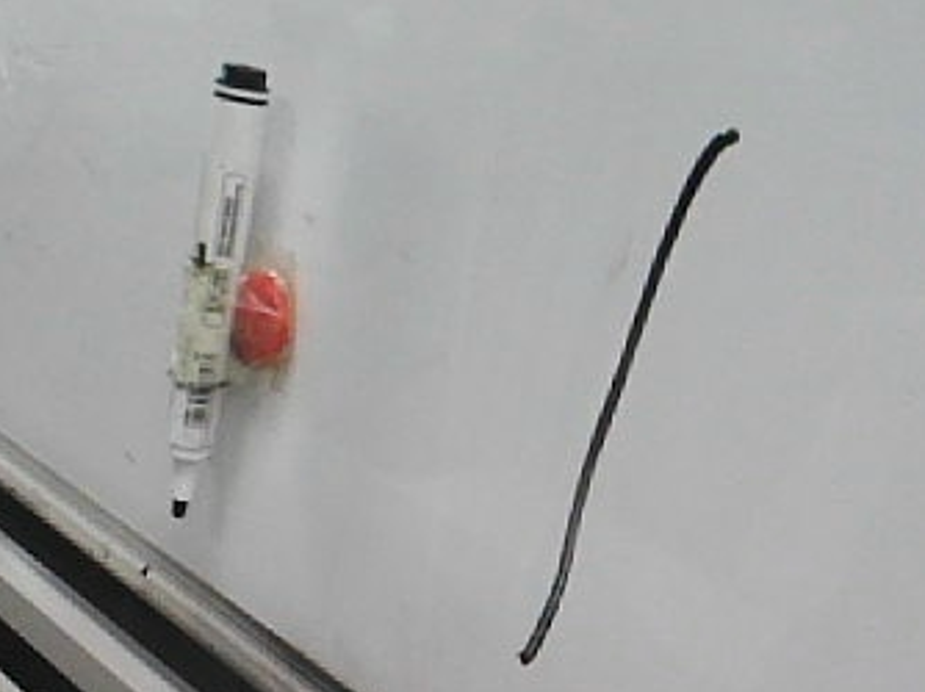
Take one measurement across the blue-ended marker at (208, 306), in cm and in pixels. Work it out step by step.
Actual span ~ 13.6 cm
Endpoints: (176, 516), (246, 68)
Span in pixels = sqrt((246 - 176)**2 + (516 - 68)**2) = 453 px
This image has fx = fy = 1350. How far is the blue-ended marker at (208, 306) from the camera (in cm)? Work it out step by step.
Depth = focal length * actual span / span in pixels = 1350 * 13.6 / 453 = 40.5 cm
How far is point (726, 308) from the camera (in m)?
0.295
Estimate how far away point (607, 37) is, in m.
0.307
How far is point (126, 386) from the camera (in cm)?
46.6
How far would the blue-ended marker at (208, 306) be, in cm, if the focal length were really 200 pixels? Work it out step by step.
Depth = focal length * actual span / span in pixels = 200 * 13.6 / 453 = 6.0 cm
